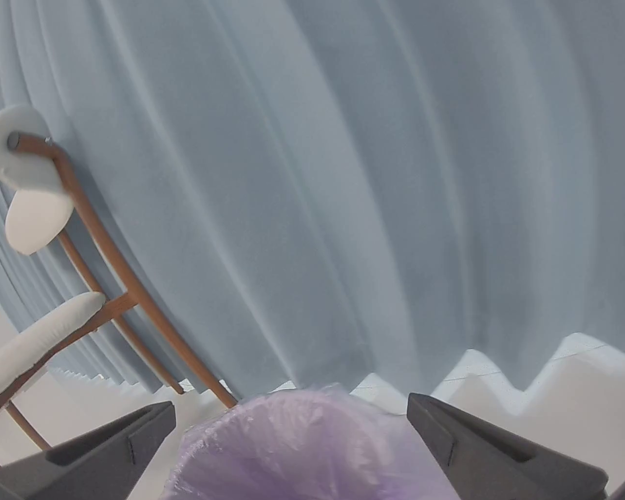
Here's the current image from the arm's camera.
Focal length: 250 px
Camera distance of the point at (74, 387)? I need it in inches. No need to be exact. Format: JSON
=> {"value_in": 36}
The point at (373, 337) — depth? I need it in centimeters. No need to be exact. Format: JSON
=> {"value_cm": 40}
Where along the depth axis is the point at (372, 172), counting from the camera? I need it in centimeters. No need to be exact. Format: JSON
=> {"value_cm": 24}
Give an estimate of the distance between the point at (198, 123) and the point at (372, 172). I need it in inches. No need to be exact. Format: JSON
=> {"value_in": 9}
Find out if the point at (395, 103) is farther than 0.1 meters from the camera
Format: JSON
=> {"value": true}
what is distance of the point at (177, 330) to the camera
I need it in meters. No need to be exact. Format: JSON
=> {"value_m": 0.41}
